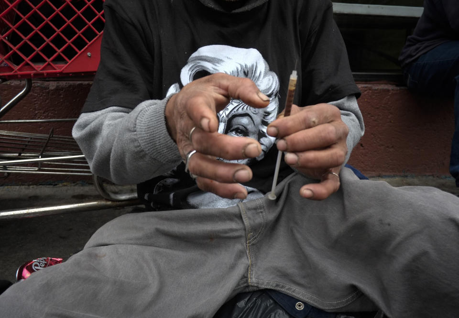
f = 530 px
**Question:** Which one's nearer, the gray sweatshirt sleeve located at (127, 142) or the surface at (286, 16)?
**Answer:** the gray sweatshirt sleeve located at (127, 142)

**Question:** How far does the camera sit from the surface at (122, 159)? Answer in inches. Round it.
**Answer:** 22 inches

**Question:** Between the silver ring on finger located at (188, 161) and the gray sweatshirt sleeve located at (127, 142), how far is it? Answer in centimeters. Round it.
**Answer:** 9 centimeters

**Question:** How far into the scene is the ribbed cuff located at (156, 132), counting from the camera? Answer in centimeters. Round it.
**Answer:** 53 centimeters

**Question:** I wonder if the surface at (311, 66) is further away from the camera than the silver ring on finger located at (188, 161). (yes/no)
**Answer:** yes

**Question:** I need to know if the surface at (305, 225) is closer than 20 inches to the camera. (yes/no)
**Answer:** no

